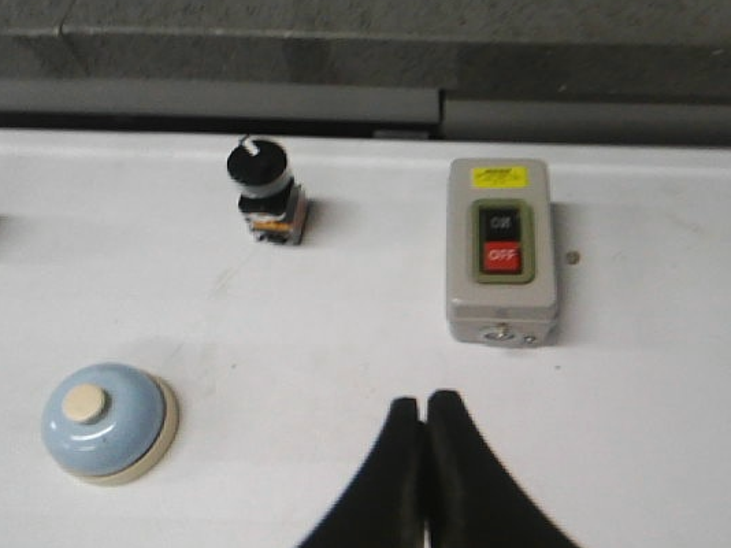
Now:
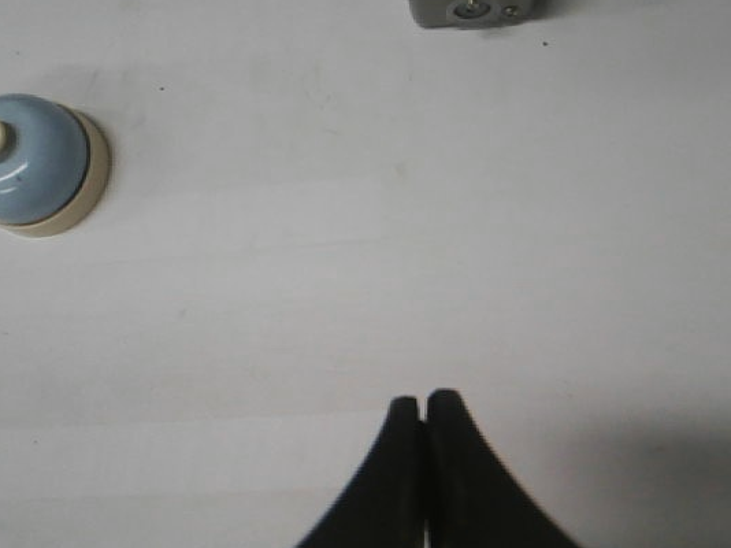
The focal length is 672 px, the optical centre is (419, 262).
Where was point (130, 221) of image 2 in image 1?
[185, 482]
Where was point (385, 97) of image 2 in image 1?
[420, 395]
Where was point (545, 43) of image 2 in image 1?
[557, 366]
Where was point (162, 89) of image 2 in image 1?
[234, 366]
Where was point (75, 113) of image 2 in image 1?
[159, 380]
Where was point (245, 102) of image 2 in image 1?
[302, 385]
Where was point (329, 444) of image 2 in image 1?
out of view
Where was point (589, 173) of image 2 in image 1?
[591, 486]
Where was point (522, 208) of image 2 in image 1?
hidden
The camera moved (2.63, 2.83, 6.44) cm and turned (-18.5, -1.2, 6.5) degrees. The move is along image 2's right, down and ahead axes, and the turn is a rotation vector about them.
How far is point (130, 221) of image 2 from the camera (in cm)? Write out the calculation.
Same point in image 1: (185, 482)
Lens distortion: small
Corrected for the turn = (185, 482) rotated by (18.5, 1.2, -6.5) degrees = (226, 280)
Parallax in x = 226 - 130 = 96 px
Pixels from centre = 226 - 419 = -193 px
Depth = (focal length · move right - pixels from centre · move ahead) / parallax = (672 · 2.63 - (-193) · 6.44) / 96 = (1767.36 - (-1242.92)) / 96 = 3010.28 / 96 = 31.4 cm
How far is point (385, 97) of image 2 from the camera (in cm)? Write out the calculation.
Same point in image 1: (420, 395)
Lens distortion: small
Corrected for the turn = (420, 395) rotated by (18.5, 1.2, -6.5) degrees = (437, 175)
Parallax in y = 175 - 97 = 78 px
Pixels from centre = 175 - 262 = -87 px
Depth = (focal length · move down - pixels from centre · move ahead) / parallax = (672 · 2.83 - (-87) · 6.44) / 78 = (1901.76 - (-560.28)) / 78 = 2462.04 / 78 = 31.6 cm
